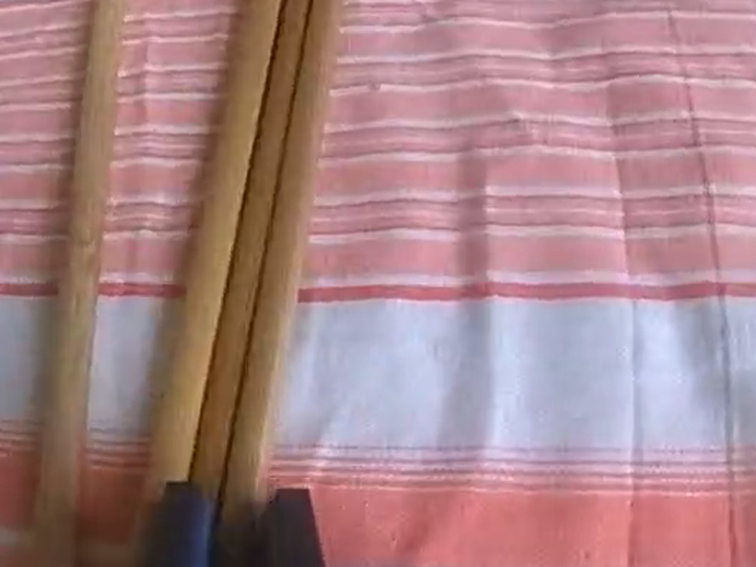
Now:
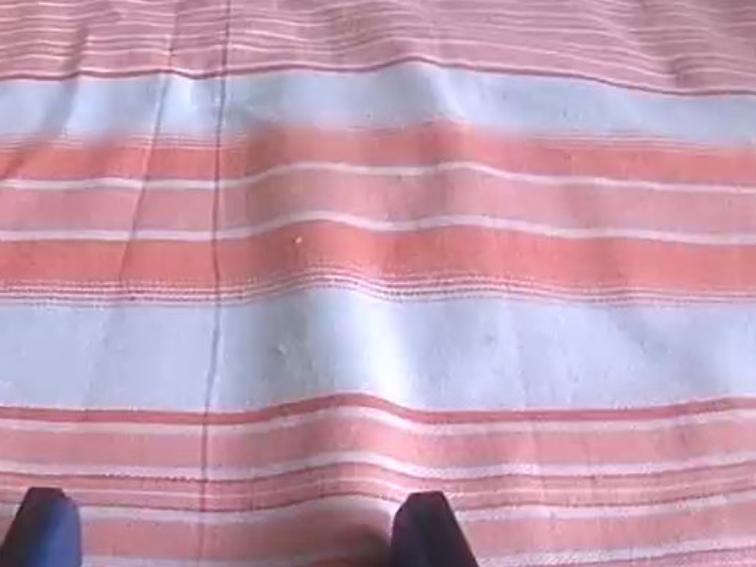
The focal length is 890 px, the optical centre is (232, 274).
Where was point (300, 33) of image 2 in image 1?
out of view
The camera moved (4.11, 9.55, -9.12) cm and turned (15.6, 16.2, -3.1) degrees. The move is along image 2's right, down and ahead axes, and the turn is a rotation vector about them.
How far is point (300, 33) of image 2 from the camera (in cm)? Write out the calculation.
Same point in image 1: out of view, so can't triangulate
Depth ≈ 24.2 cm
